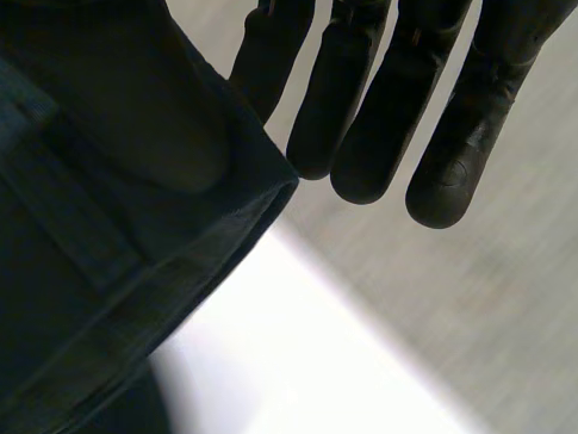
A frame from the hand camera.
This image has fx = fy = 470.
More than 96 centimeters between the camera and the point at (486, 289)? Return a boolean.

False

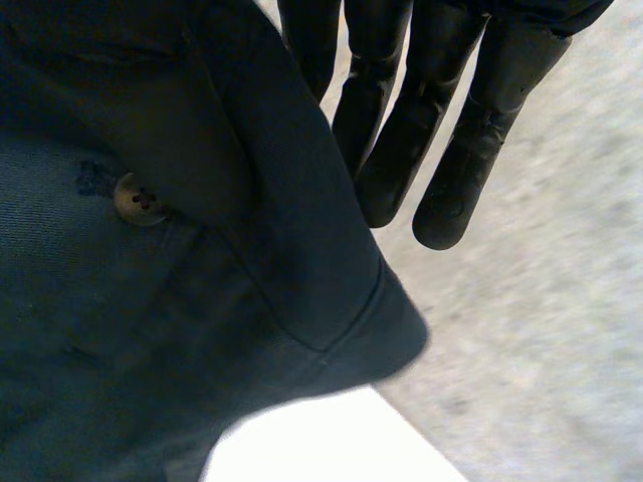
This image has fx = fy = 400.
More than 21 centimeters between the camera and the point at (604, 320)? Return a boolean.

True

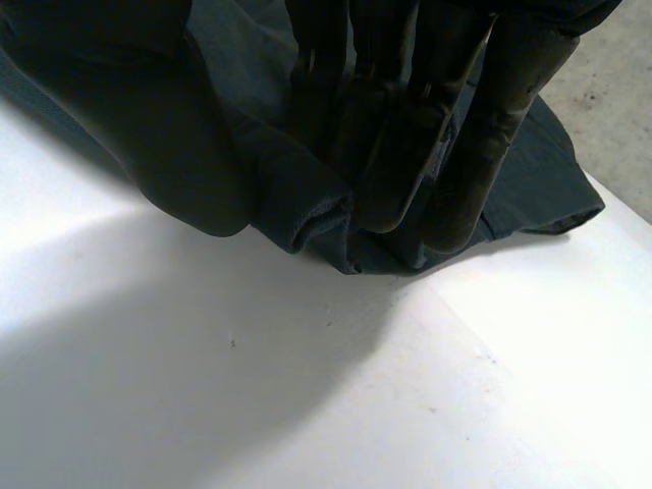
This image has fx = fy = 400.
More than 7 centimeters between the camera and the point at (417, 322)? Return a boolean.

True

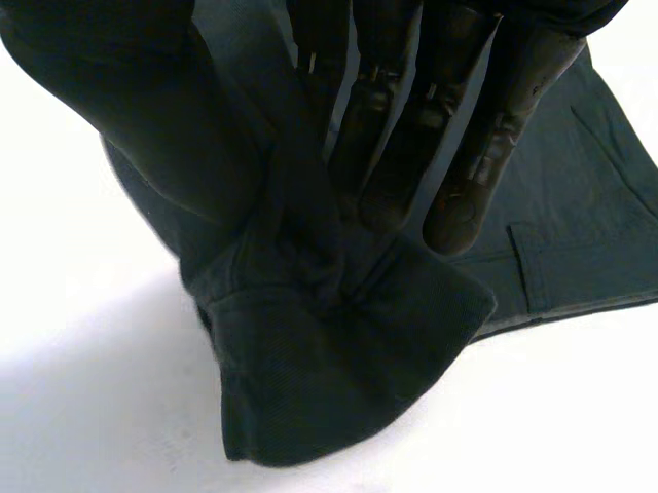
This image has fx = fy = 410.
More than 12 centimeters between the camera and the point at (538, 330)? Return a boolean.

True

